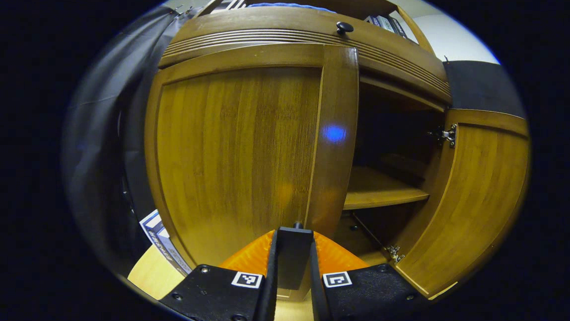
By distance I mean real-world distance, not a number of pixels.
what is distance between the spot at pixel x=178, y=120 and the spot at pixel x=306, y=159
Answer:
0.141 m
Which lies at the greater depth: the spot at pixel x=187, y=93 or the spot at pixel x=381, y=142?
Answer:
the spot at pixel x=381, y=142
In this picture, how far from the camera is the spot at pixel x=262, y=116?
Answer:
0.129 m
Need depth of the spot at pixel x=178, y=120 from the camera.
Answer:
0.137 m
